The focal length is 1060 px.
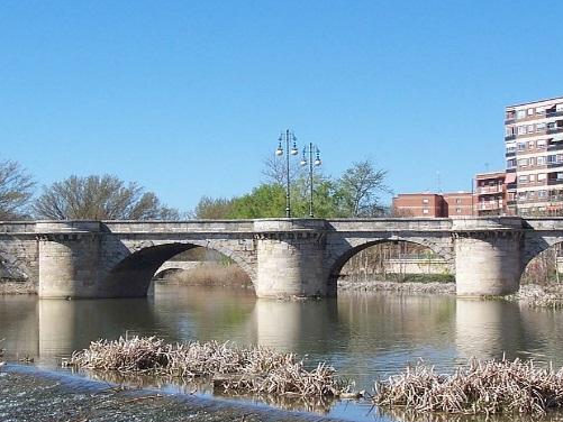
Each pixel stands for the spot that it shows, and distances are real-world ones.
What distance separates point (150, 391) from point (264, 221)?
3229 cm

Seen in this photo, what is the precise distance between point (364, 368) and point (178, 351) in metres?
4.12

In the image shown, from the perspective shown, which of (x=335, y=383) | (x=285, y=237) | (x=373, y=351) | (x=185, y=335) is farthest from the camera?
(x=285, y=237)

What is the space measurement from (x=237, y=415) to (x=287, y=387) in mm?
2318

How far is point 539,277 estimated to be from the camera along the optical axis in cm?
5495

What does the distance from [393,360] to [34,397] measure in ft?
28.9

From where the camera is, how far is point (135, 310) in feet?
136

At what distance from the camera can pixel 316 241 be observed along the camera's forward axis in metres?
46.5

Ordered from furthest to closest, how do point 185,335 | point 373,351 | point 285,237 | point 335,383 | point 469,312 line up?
point 285,237
point 469,312
point 185,335
point 373,351
point 335,383

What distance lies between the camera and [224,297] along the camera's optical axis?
175ft

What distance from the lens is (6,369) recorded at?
17125mm

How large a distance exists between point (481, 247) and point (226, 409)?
3351 centimetres

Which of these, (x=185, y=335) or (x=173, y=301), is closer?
(x=185, y=335)

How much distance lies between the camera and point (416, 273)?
6430cm

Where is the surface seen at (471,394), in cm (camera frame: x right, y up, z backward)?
(240, -233, -1346)

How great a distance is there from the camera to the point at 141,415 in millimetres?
13048

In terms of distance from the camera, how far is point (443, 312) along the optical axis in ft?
123

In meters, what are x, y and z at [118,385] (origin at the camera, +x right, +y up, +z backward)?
(-2.39, -2.56, -15.38)

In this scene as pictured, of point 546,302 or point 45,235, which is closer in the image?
point 546,302

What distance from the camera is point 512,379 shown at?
13.6 meters

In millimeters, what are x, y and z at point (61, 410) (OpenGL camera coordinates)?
(-2892, -2620, -13736)

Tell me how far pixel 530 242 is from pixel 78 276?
66.3ft
